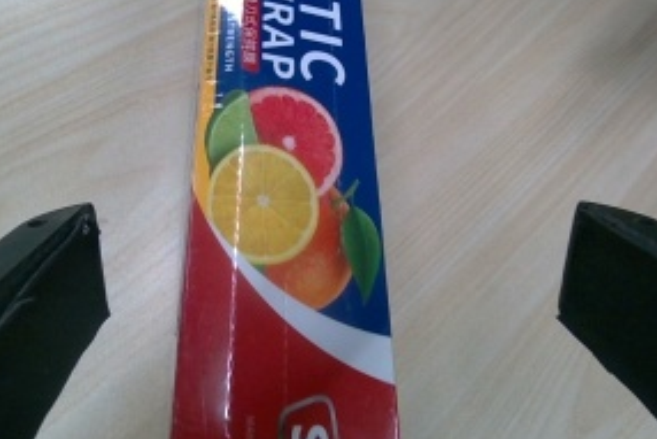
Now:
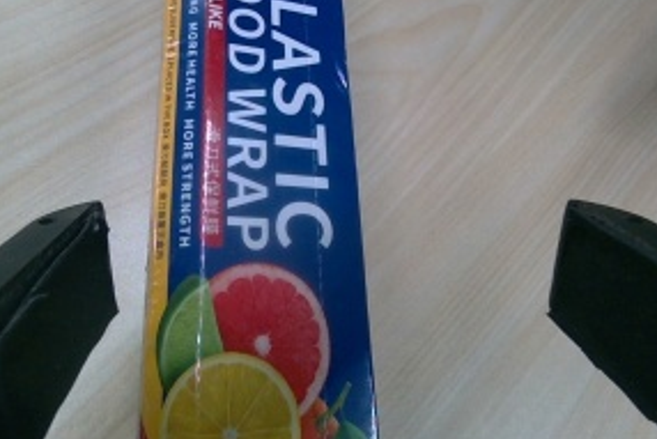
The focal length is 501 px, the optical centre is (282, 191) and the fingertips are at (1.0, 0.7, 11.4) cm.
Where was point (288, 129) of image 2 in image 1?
[310, 2]
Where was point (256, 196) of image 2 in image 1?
[284, 43]
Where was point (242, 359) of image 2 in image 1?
[273, 150]
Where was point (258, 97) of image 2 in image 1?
out of view
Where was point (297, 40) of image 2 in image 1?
out of view
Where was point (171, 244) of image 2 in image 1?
[217, 69]
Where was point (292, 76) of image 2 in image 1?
out of view
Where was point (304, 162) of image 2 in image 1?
[322, 25]
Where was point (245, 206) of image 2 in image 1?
[275, 48]
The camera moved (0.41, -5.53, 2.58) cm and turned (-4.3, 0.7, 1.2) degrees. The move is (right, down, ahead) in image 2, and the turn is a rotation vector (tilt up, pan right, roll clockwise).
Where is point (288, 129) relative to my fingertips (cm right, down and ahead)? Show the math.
Match in image 1: (310, 2)
Lens distortion: small
With the camera's turn undone = (310, 2) rotated by (4.3, -0.7, -1.2) degrees = (300, -43)
Parallax in y = -43 - 129 = -172 px
Pixels from centre = -43 - 191 = -234 px
Depth = (focal length * move down - pixels from centre * move ahead) / parallax = (501 * (-5.53) - (-234) * 2.58) / (-172) = (-2770.53 - (-603.72)) / (-172) = -2166.81 / (-172) = 12.6 cm
Right of the camera = (x - centre x) * depth / focal length = (288 - 282) * 12.6 / 501 = 0.2 cm
Down from the camera = (y - centre y) * depth / focal length = (129 - 191) * 12.6 / 501 = -1.6 cm
From the fingertips = (right, down, depth) - fingertips = (0.2, -1.6, 12.6) - (1.0, 0.7, 11.4) = (-0.8, -2.3, 1.2) cm
Would closing now pinch that exact spot? no
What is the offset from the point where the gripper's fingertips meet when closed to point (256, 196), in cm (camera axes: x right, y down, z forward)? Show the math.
Match in image 1: (284, 43)
Lens distortion: small
With the camera's turn undone = (284, 43) rotated by (4.3, -0.7, -1.2) degrees = (274, 1)
Parallax in y = 1 - 196 = -195 px
Pixels from centre = 1 - 191 = -190 px
Depth = (focal length * move down - pixels from centre * move ahead) / parallax = (501 * (-5.53) - (-190) * 2.58) / (-195) = (-2770.53 - (-490.2)) / (-195) = -2280.33 / (-195) = 11.7 cm
Right of the camera = (x - centre x) * depth / focal length = (256 - 282) * 11.7 / 501 = -0.6 cm
Down from the camera = (y - centre y) * depth / focal length = (196 - 191) * 11.7 / 501 = 0.1 cm
From the fingertips = (right, down, depth) - fingertips = (-0.6, 0.1, 11.7) - (1.0, 0.7, 11.4) = (-1.6, -0.6, 0.3) cm
Would closing now pinch that exact spot? maybe
